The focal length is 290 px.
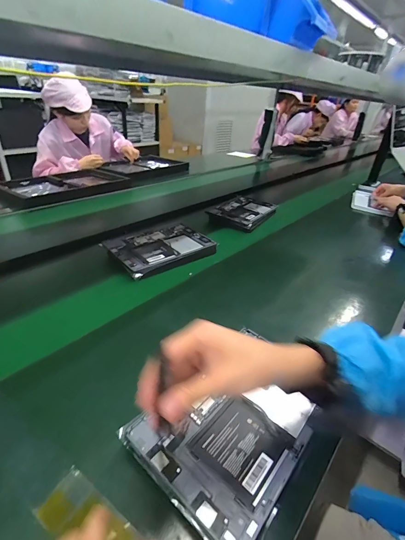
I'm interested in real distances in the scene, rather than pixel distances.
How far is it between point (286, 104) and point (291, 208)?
1.88 metres

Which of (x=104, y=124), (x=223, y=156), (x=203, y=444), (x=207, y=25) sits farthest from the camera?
(x=223, y=156)

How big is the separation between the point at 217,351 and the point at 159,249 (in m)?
0.50

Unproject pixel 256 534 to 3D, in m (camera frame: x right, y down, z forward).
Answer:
(0.051, 0.251, 0.271)

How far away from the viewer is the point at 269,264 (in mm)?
737

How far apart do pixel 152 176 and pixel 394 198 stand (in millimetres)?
1045

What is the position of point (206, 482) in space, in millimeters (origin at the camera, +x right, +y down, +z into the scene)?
(4, 224, 303)

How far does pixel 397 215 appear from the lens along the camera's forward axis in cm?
99.2

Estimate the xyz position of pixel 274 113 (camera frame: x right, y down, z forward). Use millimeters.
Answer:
(460, -1006, 1843)

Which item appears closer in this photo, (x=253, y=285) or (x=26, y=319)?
(x=26, y=319)

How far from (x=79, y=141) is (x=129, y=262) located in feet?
3.79

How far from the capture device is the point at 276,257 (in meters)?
0.78

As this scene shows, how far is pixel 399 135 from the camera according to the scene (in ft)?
3.41

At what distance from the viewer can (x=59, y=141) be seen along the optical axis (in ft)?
4.69

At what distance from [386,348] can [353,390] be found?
6.7cm

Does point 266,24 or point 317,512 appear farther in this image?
point 266,24

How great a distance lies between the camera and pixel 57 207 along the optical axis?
105.6 centimetres

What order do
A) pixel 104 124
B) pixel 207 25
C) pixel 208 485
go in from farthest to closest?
pixel 104 124 > pixel 207 25 > pixel 208 485

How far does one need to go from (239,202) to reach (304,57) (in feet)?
1.56

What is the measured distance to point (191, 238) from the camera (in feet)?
2.63

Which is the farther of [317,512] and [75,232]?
[75,232]

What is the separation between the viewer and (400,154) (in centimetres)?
131.0

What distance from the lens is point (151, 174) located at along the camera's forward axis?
4.695 ft
